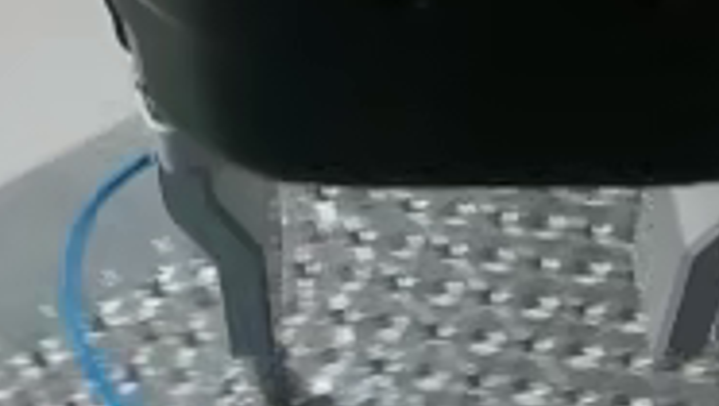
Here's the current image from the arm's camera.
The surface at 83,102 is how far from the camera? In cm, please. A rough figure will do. The camera is 39 centimetres from the surface at 83,102.
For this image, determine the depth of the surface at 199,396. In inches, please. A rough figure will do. Maybe 13 inches.
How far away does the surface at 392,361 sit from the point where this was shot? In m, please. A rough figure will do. About 0.34 metres from the camera.
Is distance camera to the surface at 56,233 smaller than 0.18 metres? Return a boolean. false
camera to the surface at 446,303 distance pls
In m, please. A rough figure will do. Approximately 0.35 metres.
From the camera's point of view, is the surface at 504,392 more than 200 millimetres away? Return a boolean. true
